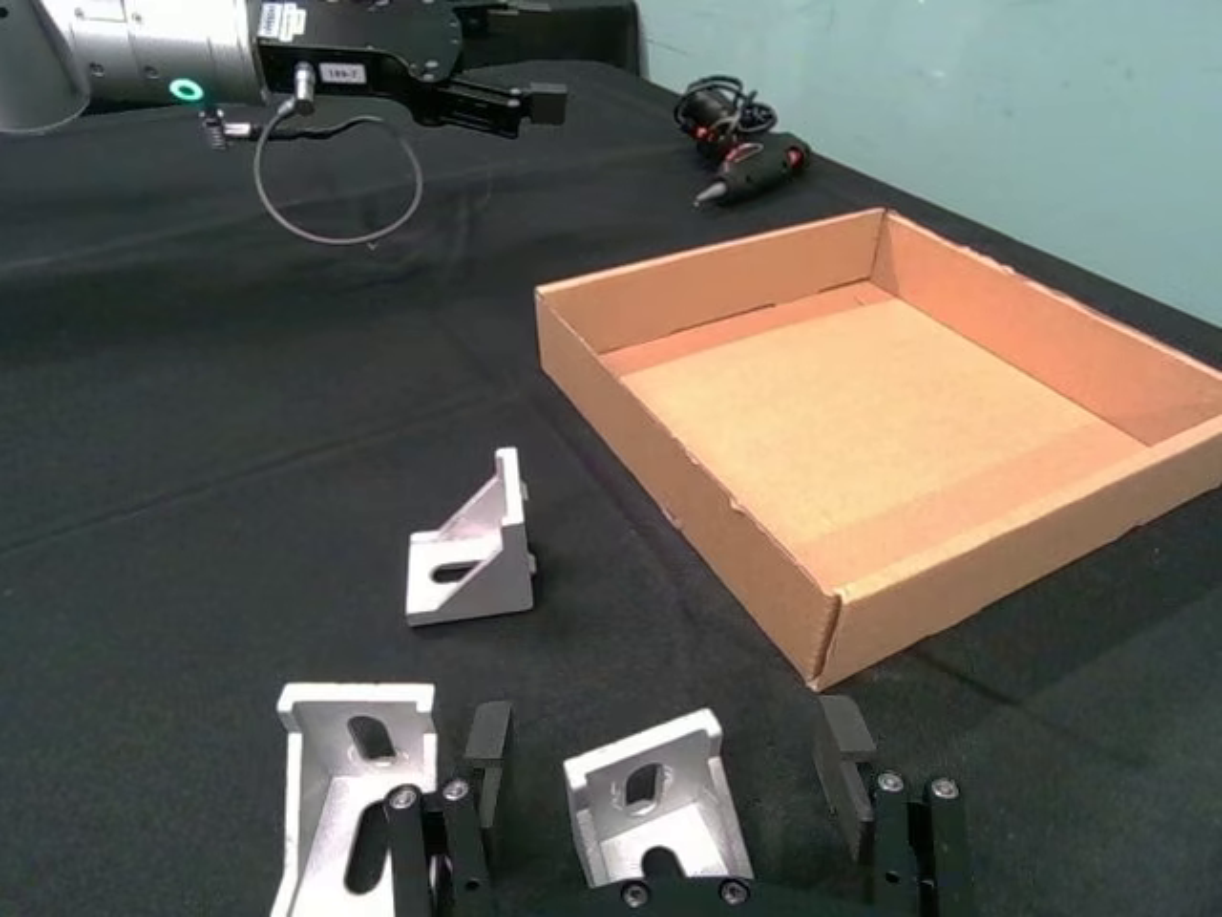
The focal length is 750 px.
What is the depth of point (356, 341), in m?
0.371
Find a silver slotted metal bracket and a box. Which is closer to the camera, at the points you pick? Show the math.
Silver slotted metal bracket: at (652, 791), depth ≈ 18.1 cm
Box: at (884, 428), depth ≈ 31.5 cm
Compare the depths: 18.1 < 31.5
Closer to the camera: silver slotted metal bracket
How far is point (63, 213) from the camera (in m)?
0.497
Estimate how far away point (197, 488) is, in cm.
28.8
